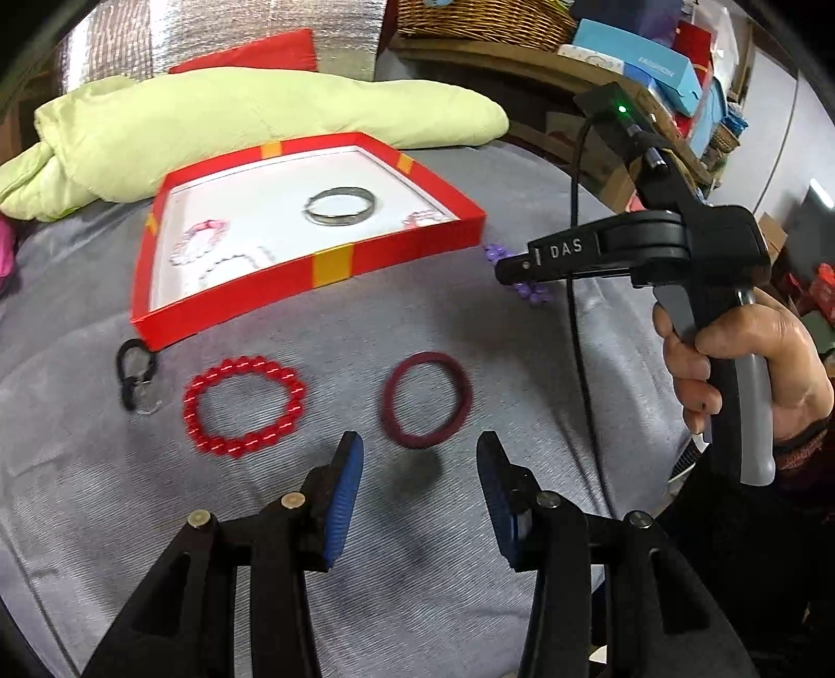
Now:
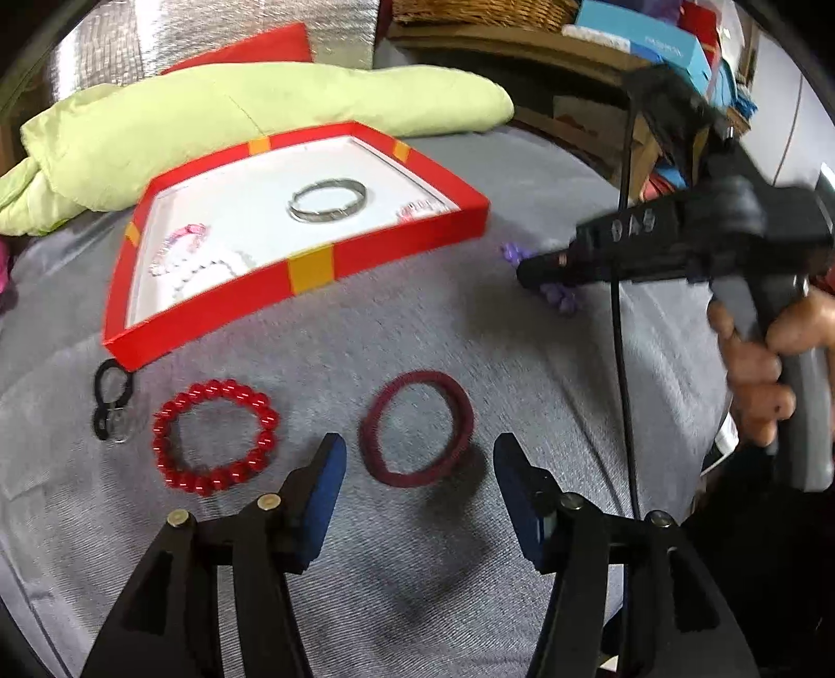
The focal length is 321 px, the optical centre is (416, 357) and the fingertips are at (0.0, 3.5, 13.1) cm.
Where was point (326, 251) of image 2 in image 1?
[344, 250]
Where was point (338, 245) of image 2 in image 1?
[355, 246]
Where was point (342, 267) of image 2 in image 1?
[358, 265]
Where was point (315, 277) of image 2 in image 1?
[333, 273]
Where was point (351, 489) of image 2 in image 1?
[370, 449]
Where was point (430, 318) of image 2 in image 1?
[434, 311]
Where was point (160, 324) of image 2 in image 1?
[187, 307]
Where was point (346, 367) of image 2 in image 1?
[364, 349]
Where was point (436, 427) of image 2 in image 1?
[441, 399]
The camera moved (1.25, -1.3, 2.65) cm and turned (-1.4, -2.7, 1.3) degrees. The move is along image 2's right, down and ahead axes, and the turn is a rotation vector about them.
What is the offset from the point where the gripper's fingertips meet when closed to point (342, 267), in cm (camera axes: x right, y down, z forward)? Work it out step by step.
Match in image 1: (358, 265)
Lens distortion: small
With the camera's turn undone = (358, 265) rotated by (1.4, 2.7, -1.3) degrees = (371, 258)
Disparity in x = 371 - 342 = 29 px
Pixels from centre = 371 - 416 = -45 px
Depth = (focal length * move right - pixels from centre * move ahead) / disparity = (321 * 1.25 - (-45) * 2.65) / 29 = (401.25 - (-119.25)) / 29 = 520.5 / 29 = 17.9 cm
Right of the camera ~ -4.3 cm
Down from the camera ~ -5.3 cm
Offset = (right, down, depth) - fingertips = (-4.3, -5.3, 17.9) - (0.0, 3.5, 13.1) = (-4.3, -8.8, 4.8) cm
Between the fingers? no
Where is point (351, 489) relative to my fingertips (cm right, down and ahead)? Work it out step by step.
Match in image 1: (370, 449)
Lens distortion: too large to triangulate
Estimated depth ~ 11.8 cm
Right of the camera ~ -2.6 cm
Down from the camera ~ 5.2 cm
Offset = (right, down, depth) - fingertips = (-2.6, 5.2, 11.8) - (0.0, 3.5, 13.1) = (-2.6, 1.7, -1.3) cm
Between the fingers? maybe
